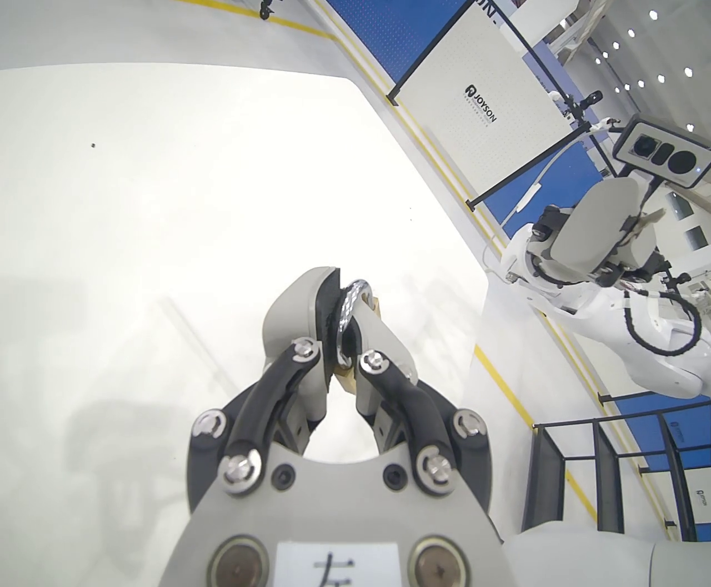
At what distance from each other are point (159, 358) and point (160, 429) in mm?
49

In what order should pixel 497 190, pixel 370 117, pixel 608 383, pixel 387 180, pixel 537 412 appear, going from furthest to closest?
pixel 608 383, pixel 497 190, pixel 537 412, pixel 370 117, pixel 387 180

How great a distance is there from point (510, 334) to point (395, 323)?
261.6 centimetres

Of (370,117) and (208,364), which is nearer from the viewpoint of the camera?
(208,364)

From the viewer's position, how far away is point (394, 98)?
9.511 ft

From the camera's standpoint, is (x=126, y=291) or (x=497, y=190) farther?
(x=497, y=190)

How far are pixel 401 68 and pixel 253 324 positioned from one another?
3.48 meters

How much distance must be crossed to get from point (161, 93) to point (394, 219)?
1.191 feet

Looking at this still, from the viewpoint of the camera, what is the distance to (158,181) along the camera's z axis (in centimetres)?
23.1

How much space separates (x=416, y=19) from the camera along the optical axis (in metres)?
2.35

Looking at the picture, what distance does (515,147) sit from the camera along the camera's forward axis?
257.6 cm

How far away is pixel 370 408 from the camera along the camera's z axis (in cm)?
8.6

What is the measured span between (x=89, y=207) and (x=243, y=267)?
12.3 cm

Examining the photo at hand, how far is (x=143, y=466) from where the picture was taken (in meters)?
0.16

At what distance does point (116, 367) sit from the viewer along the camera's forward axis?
169 mm

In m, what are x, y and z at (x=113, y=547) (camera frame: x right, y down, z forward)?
(-0.136, 0.148, 0.136)

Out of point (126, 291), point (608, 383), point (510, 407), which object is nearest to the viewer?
point (126, 291)

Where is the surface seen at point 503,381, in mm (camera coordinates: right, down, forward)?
(1264, 696, 2087)

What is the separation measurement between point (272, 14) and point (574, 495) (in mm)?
4738

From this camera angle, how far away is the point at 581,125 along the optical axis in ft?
7.16

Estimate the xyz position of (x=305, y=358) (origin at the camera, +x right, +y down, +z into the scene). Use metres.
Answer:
(-0.012, 0.020, 0.083)

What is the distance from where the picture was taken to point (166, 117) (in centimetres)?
25.7

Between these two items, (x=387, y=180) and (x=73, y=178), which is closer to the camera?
(x=73, y=178)
